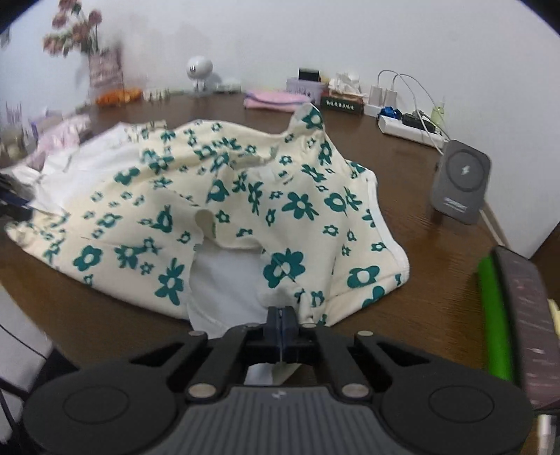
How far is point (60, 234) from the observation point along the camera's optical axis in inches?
8.03

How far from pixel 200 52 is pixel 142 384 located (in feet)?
3.06

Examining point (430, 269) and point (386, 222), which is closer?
point (430, 269)

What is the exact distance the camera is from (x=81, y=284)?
17.9 centimetres

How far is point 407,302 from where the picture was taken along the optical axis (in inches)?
7.47

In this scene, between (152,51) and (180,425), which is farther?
(152,51)

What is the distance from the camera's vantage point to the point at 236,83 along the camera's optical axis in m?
0.69

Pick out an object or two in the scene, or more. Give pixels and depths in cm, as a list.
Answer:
- brown table (420, 308): 18.6 cm
- light-lettered label (342, 104): 56.7 cm

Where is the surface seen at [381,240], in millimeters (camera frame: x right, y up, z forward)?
(83, 11, 206)

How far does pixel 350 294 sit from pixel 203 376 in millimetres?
144

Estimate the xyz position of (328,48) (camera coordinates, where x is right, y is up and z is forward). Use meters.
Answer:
(0.131, 0.565, 0.547)

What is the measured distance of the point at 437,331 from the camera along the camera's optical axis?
6.72 inches

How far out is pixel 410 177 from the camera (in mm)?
347

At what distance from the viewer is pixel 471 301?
0.19 metres

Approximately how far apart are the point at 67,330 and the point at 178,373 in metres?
0.17

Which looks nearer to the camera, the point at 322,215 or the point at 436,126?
the point at 322,215

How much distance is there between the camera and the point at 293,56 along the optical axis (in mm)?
593

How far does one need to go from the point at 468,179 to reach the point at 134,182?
37.8 centimetres
